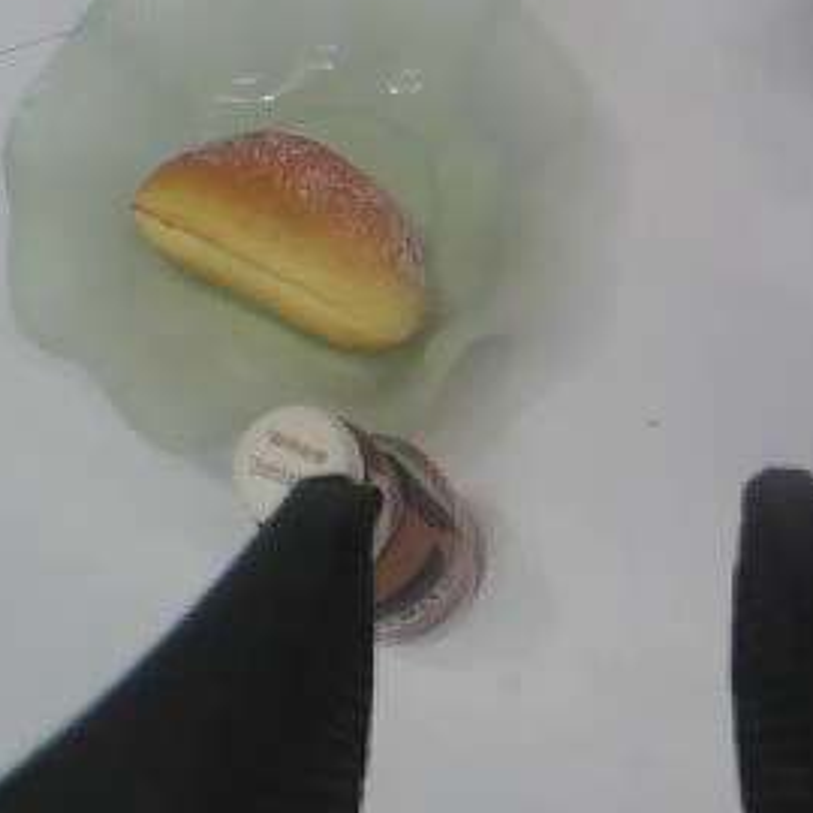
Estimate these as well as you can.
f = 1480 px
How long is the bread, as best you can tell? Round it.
Maybe 10 centimetres.
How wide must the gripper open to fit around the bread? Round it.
Something like 6 centimetres.
